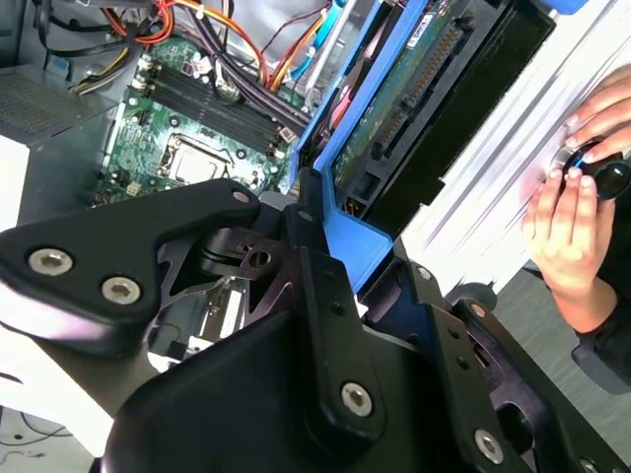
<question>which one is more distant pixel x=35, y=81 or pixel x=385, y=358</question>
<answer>pixel x=35, y=81</answer>
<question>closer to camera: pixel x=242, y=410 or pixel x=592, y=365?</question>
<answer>pixel x=242, y=410</answer>
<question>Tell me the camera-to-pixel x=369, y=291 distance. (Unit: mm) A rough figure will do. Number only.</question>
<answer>138</answer>
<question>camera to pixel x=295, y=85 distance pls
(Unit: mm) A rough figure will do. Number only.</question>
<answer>353</answer>
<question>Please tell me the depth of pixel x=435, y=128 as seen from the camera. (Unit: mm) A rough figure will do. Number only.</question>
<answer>121</answer>
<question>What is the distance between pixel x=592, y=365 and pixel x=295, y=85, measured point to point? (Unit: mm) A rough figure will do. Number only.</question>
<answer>744</answer>
